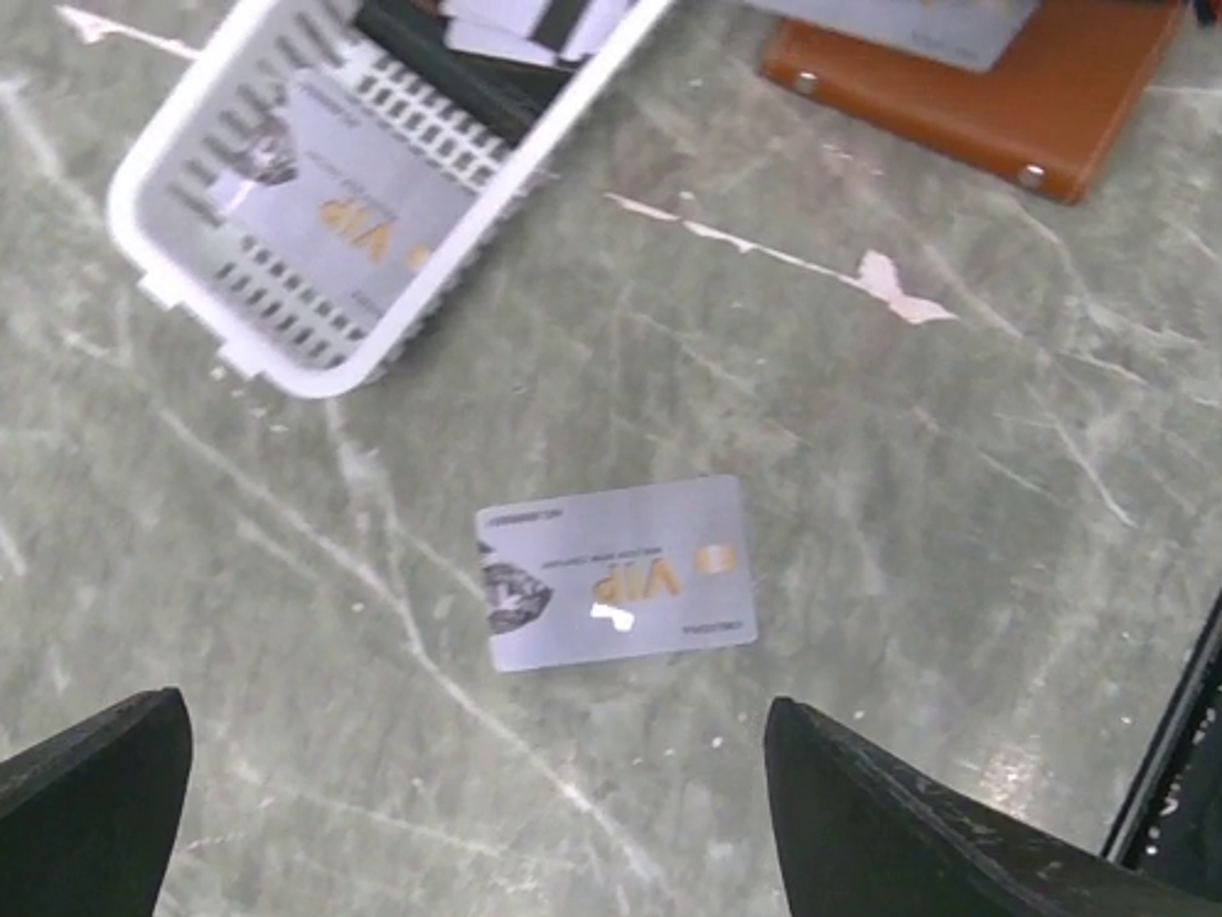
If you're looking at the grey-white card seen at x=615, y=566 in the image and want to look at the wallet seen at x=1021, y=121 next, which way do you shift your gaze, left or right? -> Right
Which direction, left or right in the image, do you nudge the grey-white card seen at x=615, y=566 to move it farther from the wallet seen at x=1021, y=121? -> Left
